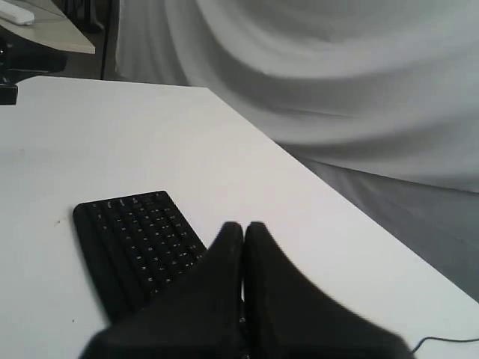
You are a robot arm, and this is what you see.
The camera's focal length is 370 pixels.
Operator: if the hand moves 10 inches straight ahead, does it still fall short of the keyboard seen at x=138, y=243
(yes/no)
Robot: Yes.
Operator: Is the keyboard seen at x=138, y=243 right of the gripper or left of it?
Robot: Left.
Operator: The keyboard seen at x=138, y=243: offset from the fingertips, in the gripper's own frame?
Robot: Left 5.1 inches, down 7.6 inches and forward 12.7 inches.
